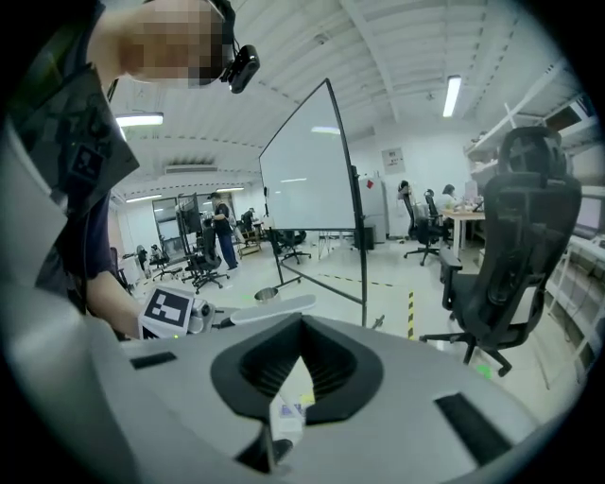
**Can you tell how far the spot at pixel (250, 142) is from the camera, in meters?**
3.003 meters

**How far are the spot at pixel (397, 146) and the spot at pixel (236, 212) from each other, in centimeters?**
512.8 centimeters

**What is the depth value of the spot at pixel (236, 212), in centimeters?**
480.1 centimeters

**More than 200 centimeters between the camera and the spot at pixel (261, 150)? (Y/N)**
Y

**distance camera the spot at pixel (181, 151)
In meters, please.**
2.371 meters

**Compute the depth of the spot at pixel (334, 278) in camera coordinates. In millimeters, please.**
1945 millimeters

